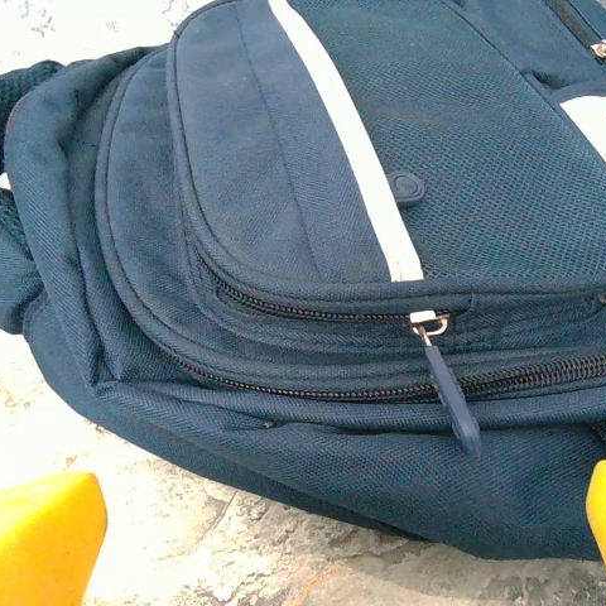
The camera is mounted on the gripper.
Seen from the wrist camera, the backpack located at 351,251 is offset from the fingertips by 0.1 in to the right.
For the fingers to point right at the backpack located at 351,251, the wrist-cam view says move up.
